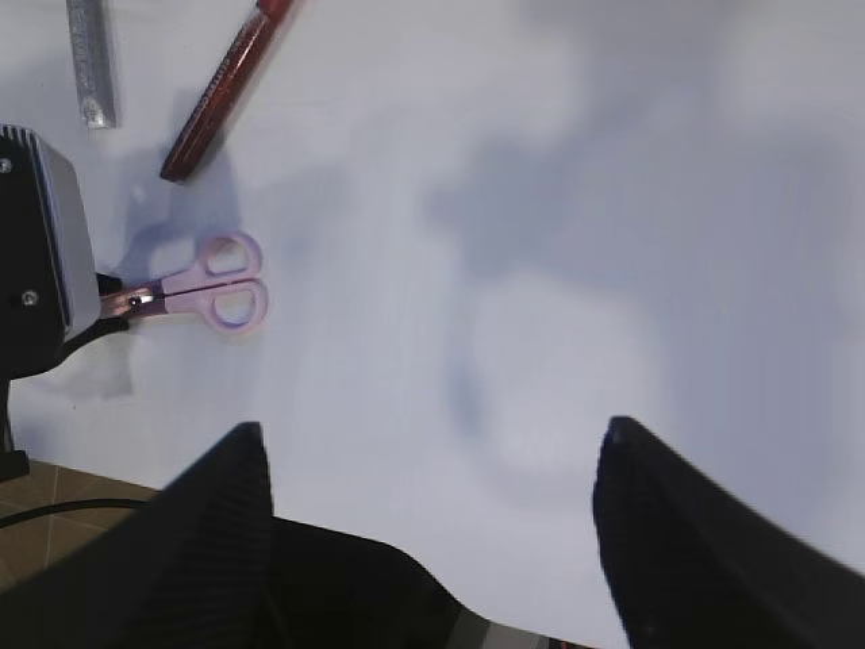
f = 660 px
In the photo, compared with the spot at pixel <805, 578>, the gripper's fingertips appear higher.
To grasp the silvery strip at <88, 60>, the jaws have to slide left.
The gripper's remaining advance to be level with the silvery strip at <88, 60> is 28 centimetres.
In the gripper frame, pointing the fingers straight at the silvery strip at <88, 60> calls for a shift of 17 centimetres to the left and 4 centimetres up.
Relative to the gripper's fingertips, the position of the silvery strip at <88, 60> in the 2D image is higher.
